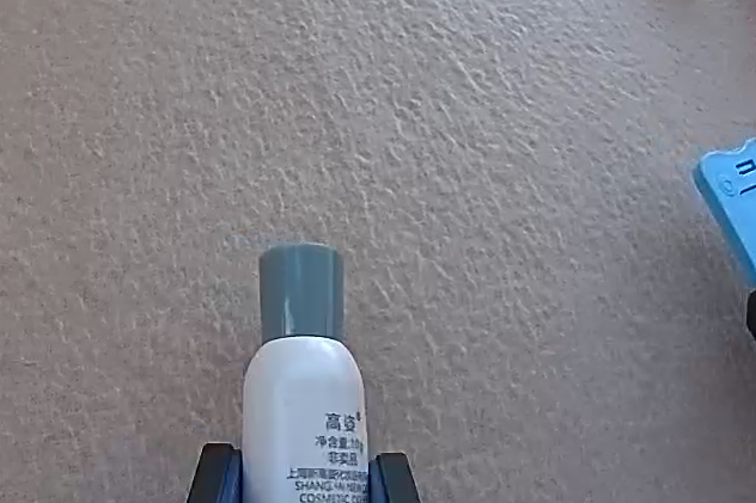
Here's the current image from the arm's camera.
- If you set the white bottle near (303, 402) next to the grey-blue cap near (303, 277) on a table, which would be smaller? Answer in JSON.
- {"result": "grey-blue cap"}
- The grey-blue cap near (303, 277) won't move. To reach it, does the white bottle go up or down in the image? Answer in JSON.
- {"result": "up"}
